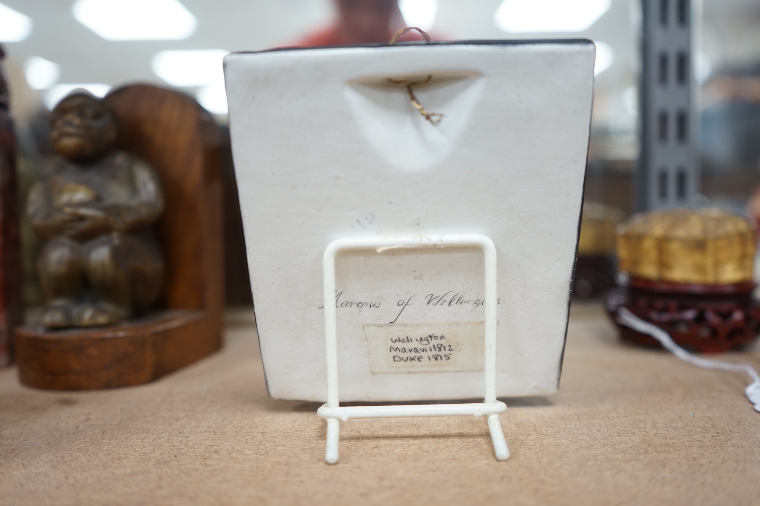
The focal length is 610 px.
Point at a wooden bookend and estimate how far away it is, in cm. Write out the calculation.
Pixel: (182, 251)
Opposite edges: (107, 387), (201, 108)
Size in pixels = sqrt((201 - 107)**2 + (387 - 108)**2) = 294 px
Physical size ~ 16.2 cm
Depth = focal length * physical size / size in pixels = 610 * 16.2 / 294 = 33.6 cm
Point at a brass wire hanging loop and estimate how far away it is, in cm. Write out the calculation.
Pixel: (412, 84)
Opposite edges: (402, 28), (432, 125)
Size in pixels = sqrt((432 - 402)**2 + (125 - 28)**2) = 102 px
Physical size ~ 3.4 cm
Depth = focal length * physical size / size in pixels = 610 * 3.4 / 102 = 20.3 cm
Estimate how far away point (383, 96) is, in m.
0.206
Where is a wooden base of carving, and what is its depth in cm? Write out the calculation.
Pixel: (113, 352)
Opposite edges: (19, 362), (220, 337)
Size in pixels = sqrt((220 - 19)**2 + (362 - 337)**2) = 203 px
Physical size ~ 9.3 cm
Depth = focal length * physical size / size in pixels = 610 * 9.3 / 203 = 27.9 cm
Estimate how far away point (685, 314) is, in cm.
31.2
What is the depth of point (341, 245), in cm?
20.6
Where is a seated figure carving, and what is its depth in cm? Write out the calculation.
Pixel: (95, 223)
Opposite edges: (83, 93), (102, 323)
Size in pixels = sqrt((102 - 83)**2 + (323 - 93)**2) = 231 px
Physical size ~ 11.1 cm
Depth = focal length * physical size / size in pixels = 610 * 11.1 / 231 = 29.3 cm
